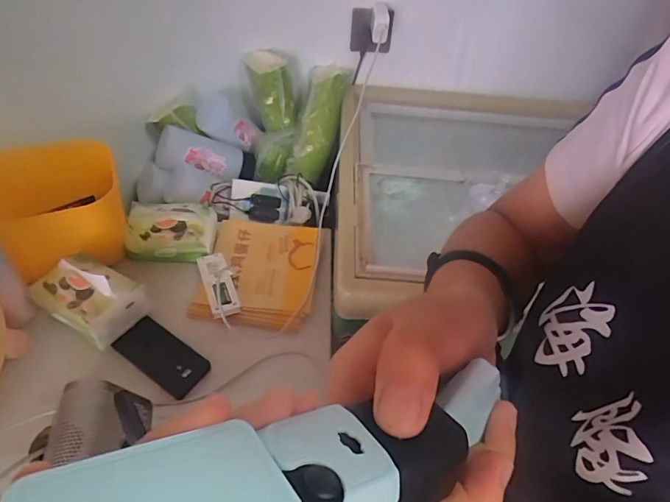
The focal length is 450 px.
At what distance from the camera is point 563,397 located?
0.799ft

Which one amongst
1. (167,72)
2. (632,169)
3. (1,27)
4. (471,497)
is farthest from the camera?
(167,72)

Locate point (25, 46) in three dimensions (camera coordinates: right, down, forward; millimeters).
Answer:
(-451, -297, 653)

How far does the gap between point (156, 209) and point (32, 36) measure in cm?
30.0

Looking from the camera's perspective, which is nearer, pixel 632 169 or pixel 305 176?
pixel 632 169

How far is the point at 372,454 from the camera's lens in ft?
0.422

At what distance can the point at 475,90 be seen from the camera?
1.029 m

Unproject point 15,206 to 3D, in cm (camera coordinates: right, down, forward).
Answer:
(-56.8, -7.9, 79.8)

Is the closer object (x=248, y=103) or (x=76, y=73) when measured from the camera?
(x=76, y=73)

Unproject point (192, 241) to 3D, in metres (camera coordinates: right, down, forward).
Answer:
(-0.243, -0.016, 0.765)

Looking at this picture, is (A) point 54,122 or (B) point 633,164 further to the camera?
(A) point 54,122

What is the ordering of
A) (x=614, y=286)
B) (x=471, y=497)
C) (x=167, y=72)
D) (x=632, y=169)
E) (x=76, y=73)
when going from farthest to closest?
(x=167, y=72) > (x=76, y=73) > (x=632, y=169) > (x=614, y=286) > (x=471, y=497)

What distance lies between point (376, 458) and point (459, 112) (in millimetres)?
1005

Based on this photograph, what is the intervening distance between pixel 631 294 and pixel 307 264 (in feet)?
1.986

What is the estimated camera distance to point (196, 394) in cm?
62.6

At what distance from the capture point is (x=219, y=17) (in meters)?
0.767

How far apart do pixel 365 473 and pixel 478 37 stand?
1.044m

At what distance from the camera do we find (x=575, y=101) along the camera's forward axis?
1027mm

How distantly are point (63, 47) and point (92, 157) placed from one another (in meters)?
0.193

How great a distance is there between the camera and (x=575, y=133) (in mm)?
326

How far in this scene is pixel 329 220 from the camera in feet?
2.931

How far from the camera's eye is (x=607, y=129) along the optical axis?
28.9cm

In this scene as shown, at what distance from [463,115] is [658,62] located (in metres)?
0.815
